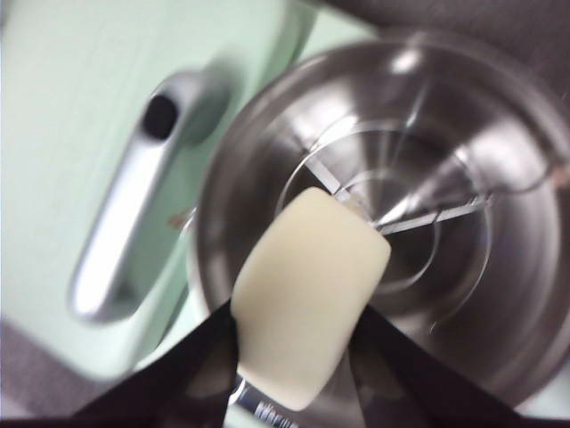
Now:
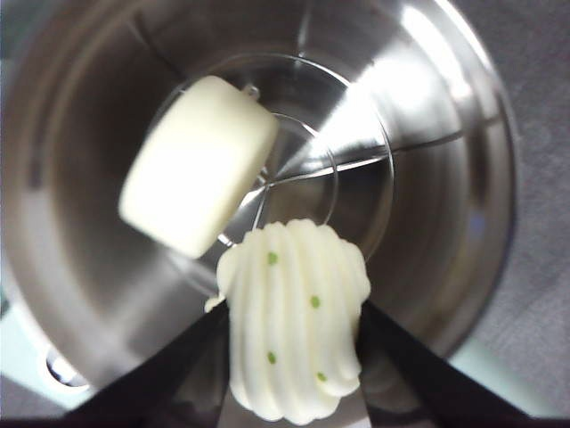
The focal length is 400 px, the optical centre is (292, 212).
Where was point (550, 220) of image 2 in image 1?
out of view
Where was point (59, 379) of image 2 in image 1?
hidden
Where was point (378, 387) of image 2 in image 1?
on the gripper
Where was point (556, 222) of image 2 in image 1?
out of view
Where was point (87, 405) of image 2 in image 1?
on the gripper
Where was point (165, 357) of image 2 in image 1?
on the gripper
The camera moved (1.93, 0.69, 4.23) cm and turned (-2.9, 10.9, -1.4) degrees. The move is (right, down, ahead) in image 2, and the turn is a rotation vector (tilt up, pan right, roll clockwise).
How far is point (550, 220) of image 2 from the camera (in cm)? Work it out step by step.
In image 1: out of view, so can't triangulate
Estimated depth ~ 25.6 cm
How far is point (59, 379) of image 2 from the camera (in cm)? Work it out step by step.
In image 1: hidden, so can't triangulate
Estimated depth ~ 21.9 cm
